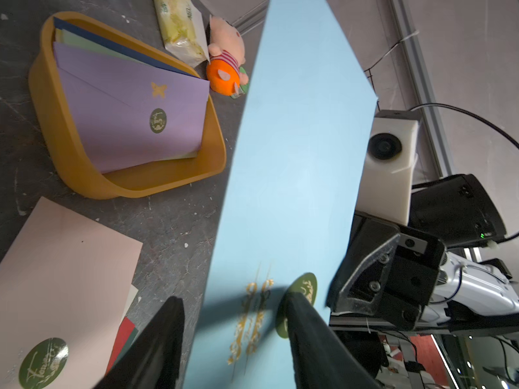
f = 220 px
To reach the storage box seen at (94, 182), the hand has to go left.
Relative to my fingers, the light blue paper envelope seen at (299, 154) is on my right.
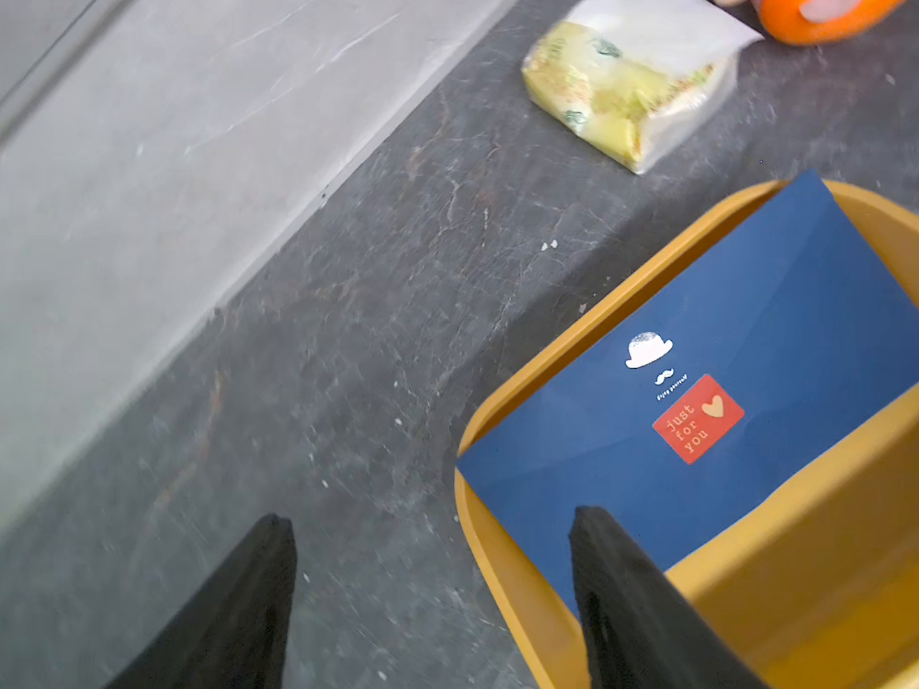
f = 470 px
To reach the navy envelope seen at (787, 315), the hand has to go right.
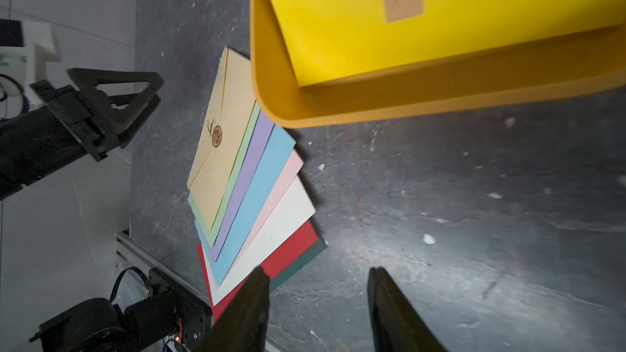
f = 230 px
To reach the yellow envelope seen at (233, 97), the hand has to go left.
